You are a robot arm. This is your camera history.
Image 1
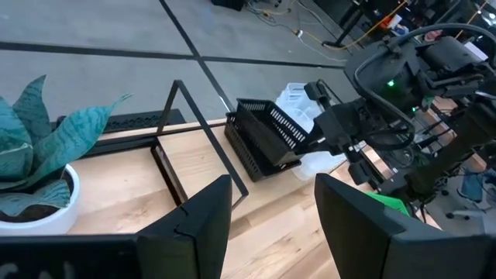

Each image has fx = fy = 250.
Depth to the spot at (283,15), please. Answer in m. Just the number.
4.22
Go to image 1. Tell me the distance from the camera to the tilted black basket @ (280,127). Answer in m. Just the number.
0.56
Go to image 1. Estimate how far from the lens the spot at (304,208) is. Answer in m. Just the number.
0.60
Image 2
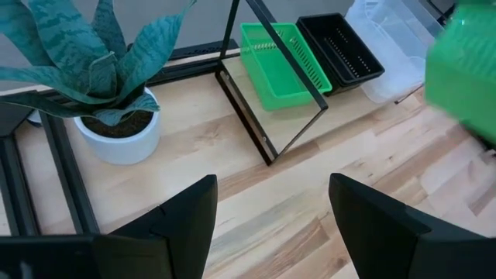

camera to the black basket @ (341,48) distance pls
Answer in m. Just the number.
0.49
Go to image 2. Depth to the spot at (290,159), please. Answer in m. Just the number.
0.45
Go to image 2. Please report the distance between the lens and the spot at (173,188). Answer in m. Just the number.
0.37
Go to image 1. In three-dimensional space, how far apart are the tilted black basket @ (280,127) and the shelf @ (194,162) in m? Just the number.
0.21
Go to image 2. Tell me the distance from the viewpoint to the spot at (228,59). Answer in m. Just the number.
0.45
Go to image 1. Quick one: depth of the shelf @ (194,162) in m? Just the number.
0.46
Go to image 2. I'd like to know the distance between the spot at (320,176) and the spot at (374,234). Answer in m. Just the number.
0.39
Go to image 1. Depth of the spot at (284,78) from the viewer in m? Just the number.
2.89
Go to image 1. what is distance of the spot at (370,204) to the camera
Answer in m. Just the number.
0.07
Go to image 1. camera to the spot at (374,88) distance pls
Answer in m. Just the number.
0.31
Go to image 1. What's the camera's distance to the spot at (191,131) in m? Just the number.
0.51
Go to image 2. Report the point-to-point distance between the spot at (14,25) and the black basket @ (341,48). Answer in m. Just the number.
0.48
